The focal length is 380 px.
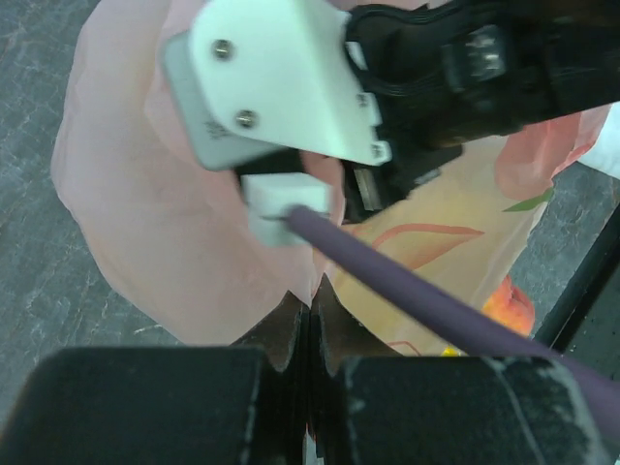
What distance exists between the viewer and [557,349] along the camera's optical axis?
41.8 centimetres

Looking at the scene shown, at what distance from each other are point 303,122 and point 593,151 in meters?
0.452

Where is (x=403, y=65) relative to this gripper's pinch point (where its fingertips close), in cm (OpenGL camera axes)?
(3.7, 8.6, -0.2)

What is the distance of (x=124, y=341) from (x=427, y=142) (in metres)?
0.326

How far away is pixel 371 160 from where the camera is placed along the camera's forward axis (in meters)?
0.147

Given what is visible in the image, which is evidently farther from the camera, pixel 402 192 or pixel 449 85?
pixel 402 192

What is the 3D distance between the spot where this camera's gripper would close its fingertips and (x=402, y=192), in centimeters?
5.5

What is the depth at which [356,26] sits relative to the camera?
0.479 feet

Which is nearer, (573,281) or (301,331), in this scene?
(301,331)

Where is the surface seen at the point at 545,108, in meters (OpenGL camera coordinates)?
(0.081, 0.044, -0.132)

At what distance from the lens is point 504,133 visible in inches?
5.90

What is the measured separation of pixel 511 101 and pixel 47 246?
0.389m

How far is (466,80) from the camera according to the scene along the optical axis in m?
0.137

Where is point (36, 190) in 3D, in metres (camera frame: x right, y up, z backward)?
(-0.262, 0.041, -0.352)

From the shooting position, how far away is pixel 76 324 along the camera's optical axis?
347 millimetres

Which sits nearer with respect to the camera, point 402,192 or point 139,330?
point 402,192

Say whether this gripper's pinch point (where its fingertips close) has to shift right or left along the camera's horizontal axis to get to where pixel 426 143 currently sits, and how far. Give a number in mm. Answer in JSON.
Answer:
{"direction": "right", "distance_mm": 50}

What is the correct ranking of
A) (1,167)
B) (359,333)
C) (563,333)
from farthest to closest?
(563,333)
(1,167)
(359,333)

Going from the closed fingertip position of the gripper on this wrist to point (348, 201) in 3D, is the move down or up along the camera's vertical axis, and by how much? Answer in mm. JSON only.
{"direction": "up", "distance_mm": 32}

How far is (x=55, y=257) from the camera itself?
35.0 centimetres

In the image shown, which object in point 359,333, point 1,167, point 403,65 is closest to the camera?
point 359,333

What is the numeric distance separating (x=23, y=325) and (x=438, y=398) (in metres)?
0.420

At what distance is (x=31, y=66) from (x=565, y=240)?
58.7cm

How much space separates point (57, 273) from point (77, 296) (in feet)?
0.094

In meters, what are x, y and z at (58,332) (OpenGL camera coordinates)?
(-0.235, -0.090, -0.344)

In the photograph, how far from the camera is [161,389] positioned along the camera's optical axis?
1.25 inches

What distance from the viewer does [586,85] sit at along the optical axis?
4.73 inches
